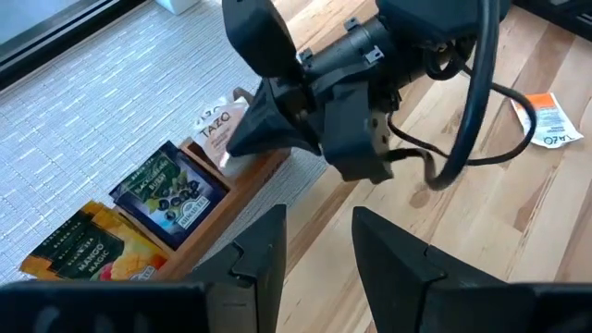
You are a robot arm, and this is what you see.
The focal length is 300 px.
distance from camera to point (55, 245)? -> Depth: 22.4 cm.
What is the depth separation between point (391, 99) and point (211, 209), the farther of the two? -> It's 5.4 cm farther away.
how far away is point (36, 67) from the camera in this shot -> Point (36, 67) sits about 37.7 cm away.
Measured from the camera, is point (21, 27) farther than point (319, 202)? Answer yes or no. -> yes
